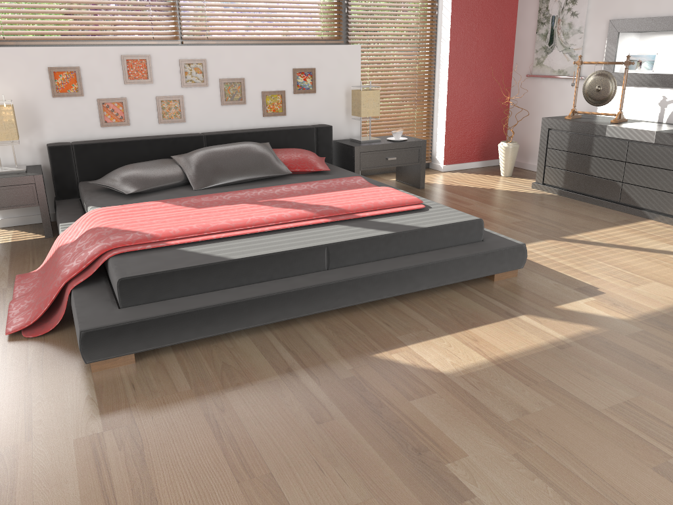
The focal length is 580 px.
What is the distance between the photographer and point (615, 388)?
209 centimetres

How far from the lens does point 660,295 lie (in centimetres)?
286

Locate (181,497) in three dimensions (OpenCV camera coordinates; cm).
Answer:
(-42, 67, 160)

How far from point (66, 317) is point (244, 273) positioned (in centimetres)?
89

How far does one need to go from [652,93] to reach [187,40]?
3686 millimetres

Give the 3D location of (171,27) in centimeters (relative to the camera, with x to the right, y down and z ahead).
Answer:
(-127, -173, 450)

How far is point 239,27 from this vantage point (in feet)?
15.5

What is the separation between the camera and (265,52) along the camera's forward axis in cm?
460

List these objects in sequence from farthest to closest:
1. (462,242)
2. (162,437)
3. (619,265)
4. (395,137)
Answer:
(395,137), (619,265), (462,242), (162,437)

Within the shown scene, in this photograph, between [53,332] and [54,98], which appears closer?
[53,332]

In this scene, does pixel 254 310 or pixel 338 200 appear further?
pixel 338 200

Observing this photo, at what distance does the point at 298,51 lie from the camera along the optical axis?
15.5ft

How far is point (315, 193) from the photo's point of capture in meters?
3.53

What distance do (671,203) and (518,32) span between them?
2561 mm

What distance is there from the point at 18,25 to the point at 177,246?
8.53 ft

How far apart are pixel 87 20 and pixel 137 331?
3.06 m

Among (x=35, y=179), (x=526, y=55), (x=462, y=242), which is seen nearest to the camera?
(x=462, y=242)

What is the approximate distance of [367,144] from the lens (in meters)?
4.77

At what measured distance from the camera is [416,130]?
5.79 metres

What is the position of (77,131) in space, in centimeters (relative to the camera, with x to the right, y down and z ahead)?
(-185, -86, 416)

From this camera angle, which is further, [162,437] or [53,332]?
[53,332]

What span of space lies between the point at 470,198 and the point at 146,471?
364cm

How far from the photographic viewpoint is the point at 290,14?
16.0 ft
